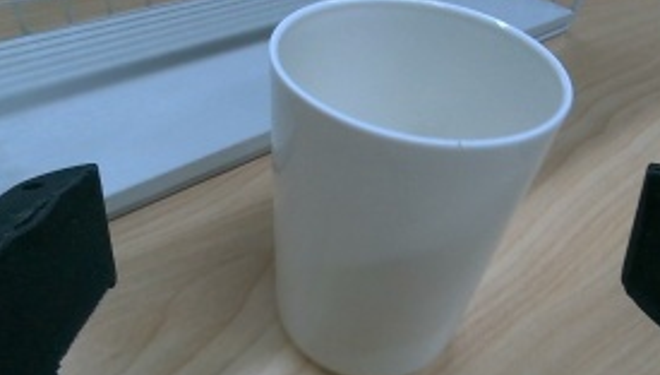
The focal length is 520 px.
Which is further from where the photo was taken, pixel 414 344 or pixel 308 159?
pixel 414 344

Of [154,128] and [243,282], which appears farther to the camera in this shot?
[154,128]

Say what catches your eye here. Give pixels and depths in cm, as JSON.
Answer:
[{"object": "low slatted floor", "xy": [183, 75], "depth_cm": 27.6}, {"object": "cup", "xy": [416, 183], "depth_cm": 11.2}]

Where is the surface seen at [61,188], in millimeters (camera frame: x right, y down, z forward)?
(-39, 0, 76)

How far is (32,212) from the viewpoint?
0.070 meters

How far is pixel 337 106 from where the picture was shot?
0.171 meters

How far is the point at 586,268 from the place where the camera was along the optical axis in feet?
0.735

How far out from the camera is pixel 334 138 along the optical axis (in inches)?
4.39

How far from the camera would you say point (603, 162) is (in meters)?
0.284

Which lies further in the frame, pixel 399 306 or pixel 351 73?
pixel 351 73

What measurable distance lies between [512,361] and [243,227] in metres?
0.117

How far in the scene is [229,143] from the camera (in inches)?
9.33

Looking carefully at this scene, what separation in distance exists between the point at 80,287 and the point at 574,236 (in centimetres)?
21.9

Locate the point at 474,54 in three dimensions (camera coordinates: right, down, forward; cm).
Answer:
(4.3, -4.0, 15.6)

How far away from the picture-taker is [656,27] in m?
0.437

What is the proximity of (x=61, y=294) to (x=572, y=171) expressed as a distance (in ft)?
0.856

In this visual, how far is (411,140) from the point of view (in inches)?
4.14
